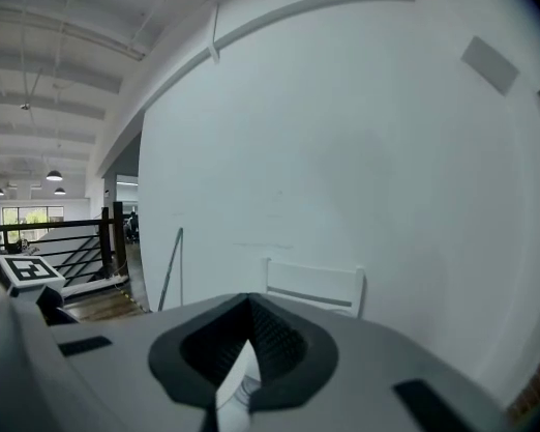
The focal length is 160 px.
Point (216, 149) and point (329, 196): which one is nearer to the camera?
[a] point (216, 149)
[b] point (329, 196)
[b]
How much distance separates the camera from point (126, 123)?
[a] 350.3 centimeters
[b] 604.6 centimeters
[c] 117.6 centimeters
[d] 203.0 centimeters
[c]
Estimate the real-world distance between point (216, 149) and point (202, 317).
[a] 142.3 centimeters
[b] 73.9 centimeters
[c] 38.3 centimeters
[b]
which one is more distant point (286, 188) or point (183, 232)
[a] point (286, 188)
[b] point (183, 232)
[b]
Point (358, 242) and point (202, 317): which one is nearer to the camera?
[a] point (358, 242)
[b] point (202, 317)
[b]
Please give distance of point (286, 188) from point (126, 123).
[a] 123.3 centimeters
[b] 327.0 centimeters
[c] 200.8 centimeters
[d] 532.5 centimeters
[c]
